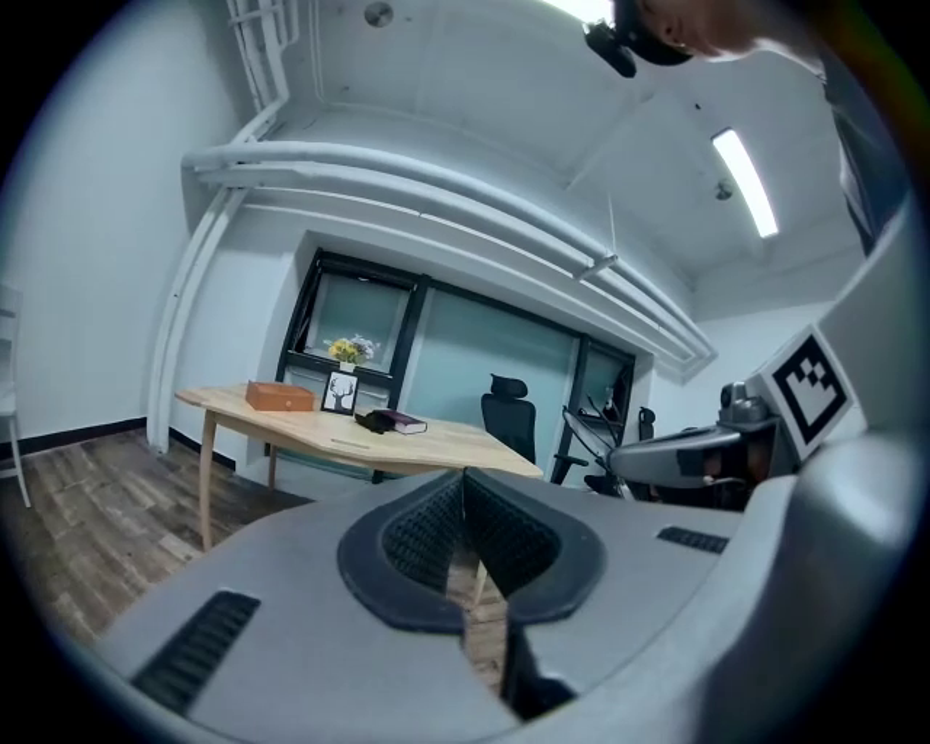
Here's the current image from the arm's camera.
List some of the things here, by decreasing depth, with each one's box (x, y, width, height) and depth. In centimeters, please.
- black office chair: [638, 407, 17, 35]; 185.9 cm
- black office chair: [481, 375, 106, 109]; 150.8 cm
- yellow flower bouquet: [324, 336, 55, 29]; 105.1 cm
- framed deer picture: [321, 371, 38, 45]; 95.4 cm
- dark red book: [376, 410, 51, 24]; 90.8 cm
- brown wooden box: [246, 381, 68, 30]; 61.9 cm

